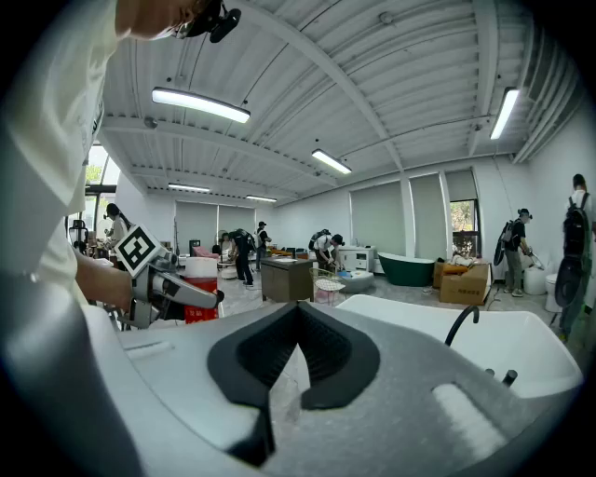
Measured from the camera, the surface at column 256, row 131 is 6.1 ft away.
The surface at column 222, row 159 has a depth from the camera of 8.6 ft.
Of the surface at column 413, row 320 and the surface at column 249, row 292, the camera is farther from the surface at column 249, row 292.
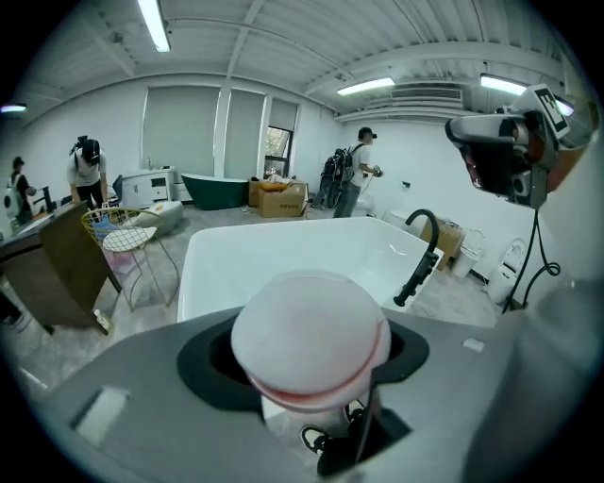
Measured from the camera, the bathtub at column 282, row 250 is 2.6 ft away.
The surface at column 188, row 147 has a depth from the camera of 6.4 ft.
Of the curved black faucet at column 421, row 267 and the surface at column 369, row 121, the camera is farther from the surface at column 369, row 121.
